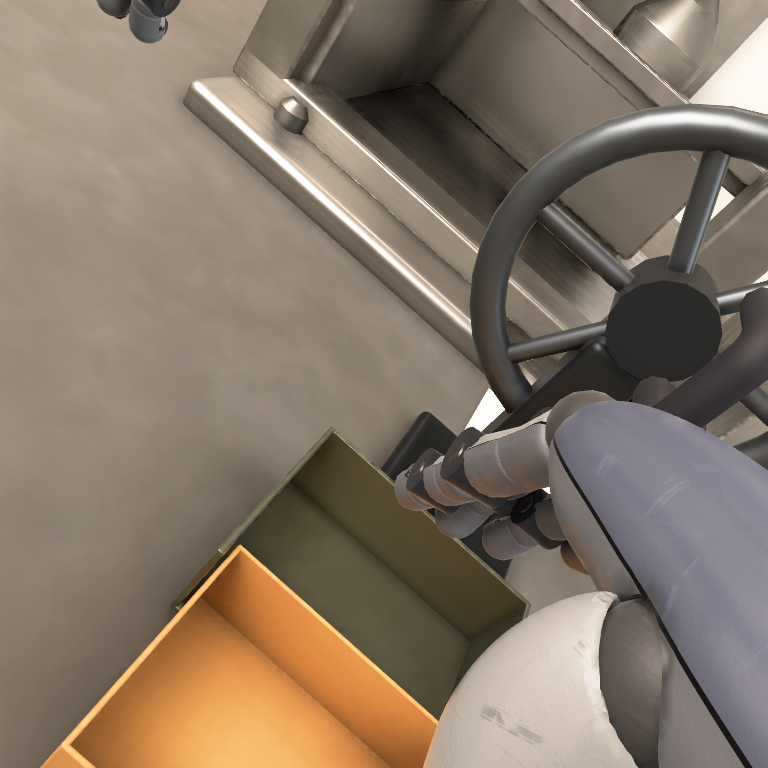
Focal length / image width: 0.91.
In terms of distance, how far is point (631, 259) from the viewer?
3.317 feet

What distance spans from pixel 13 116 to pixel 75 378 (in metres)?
0.216

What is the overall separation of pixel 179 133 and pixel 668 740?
22.47 inches

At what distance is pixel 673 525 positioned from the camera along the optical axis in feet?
0.315

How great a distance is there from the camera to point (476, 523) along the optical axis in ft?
0.723

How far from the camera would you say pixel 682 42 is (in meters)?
0.703

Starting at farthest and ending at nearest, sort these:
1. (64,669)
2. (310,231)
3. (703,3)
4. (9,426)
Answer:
1. (703,3)
2. (310,231)
3. (9,426)
4. (64,669)

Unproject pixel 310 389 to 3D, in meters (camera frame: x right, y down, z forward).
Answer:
(-0.047, 0.004, 0.450)

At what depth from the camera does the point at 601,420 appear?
0.411ft

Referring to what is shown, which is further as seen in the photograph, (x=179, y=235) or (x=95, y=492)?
(x=179, y=235)

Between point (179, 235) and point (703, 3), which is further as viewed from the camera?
point (703, 3)

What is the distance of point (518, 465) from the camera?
0.507 feet

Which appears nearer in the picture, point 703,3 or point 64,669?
point 64,669

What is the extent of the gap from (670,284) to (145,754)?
289 millimetres

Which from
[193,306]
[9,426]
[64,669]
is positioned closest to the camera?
[64,669]

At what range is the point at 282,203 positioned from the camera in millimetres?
584

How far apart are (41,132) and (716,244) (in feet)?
1.603

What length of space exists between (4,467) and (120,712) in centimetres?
11.5

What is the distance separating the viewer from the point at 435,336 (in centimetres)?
58.8

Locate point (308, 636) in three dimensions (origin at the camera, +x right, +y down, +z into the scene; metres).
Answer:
(-0.031, 0.103, 0.287)

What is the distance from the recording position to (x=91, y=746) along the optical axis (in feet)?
0.799

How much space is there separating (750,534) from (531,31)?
952 millimetres

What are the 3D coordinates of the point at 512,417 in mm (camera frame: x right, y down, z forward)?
(71, 19, 391)
